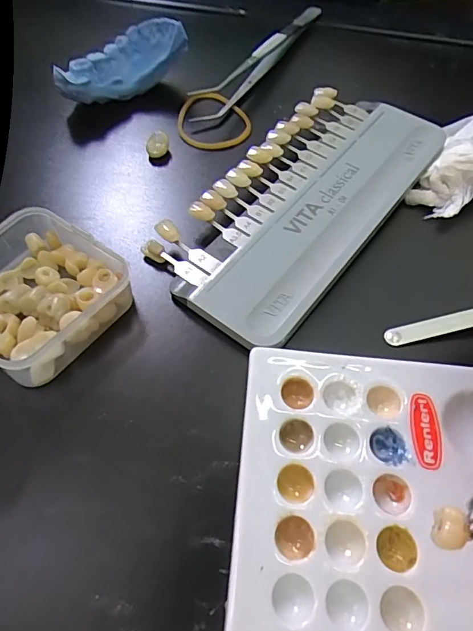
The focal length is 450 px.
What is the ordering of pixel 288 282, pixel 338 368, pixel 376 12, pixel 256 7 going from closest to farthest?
pixel 338 368 < pixel 288 282 < pixel 256 7 < pixel 376 12

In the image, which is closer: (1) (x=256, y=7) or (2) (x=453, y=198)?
(2) (x=453, y=198)

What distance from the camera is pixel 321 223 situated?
0.18 m

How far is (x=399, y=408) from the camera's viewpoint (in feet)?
0.46

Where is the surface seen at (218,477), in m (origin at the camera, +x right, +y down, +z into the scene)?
(-0.006, 0.050, 0.137)

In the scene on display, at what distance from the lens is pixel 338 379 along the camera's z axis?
0.468ft

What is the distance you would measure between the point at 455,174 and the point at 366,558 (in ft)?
0.52

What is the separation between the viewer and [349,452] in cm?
13.1

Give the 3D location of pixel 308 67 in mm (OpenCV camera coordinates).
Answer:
(50, -173, 311)

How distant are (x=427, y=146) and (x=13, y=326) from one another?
193 mm

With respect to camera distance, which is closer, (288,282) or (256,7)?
(288,282)

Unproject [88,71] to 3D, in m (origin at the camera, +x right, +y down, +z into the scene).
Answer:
(-0.074, -0.122, 0.223)

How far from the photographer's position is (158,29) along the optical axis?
233 mm

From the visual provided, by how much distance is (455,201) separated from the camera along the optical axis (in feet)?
0.64

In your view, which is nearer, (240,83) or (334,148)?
(334,148)

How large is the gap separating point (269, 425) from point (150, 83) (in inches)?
7.80

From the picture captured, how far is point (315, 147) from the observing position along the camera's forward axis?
212 millimetres

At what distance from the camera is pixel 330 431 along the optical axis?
13.5 centimetres

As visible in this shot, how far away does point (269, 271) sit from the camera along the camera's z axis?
17.2cm

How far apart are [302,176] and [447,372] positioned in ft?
0.35

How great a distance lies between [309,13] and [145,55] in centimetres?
12.6

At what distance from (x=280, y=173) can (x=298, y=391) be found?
106 millimetres

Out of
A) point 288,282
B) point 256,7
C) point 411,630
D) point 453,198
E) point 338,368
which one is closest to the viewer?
point 411,630
